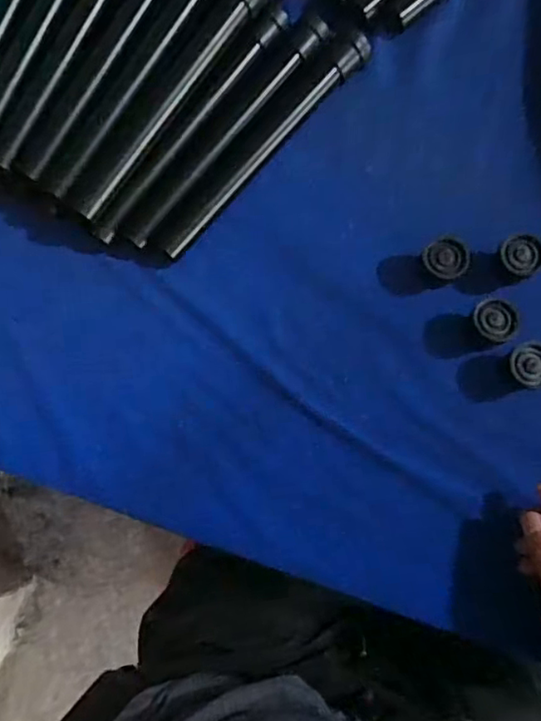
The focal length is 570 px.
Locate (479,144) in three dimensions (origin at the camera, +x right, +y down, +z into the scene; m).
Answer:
(0.177, -0.182, 0.487)

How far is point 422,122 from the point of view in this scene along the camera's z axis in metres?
0.496

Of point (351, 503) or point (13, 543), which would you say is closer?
point (351, 503)

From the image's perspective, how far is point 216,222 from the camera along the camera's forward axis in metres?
0.473

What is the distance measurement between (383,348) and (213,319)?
0.453 feet

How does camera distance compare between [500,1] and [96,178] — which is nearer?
[96,178]

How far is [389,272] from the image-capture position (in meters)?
0.461

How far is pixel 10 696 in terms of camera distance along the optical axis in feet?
3.406

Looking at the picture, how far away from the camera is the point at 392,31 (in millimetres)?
502

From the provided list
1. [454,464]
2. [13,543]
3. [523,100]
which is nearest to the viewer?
[454,464]

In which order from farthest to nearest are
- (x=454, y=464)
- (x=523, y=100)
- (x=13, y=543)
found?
(x=13, y=543), (x=523, y=100), (x=454, y=464)

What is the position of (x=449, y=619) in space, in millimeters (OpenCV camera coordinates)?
(132, 191, 422)

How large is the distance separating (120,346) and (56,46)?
25.0 centimetres

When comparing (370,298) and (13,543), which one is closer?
(370,298)

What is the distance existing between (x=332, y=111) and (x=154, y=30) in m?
0.159

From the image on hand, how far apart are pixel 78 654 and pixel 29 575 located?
0.567 ft

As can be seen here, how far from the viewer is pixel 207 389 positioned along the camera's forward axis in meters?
0.457

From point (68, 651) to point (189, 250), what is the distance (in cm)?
91.5

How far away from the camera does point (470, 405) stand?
1.445ft

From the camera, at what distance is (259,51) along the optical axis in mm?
483

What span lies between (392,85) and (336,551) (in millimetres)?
391

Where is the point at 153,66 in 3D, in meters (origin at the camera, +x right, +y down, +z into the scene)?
(-0.094, -0.238, 0.467)

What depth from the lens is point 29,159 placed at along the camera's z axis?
1.493 ft
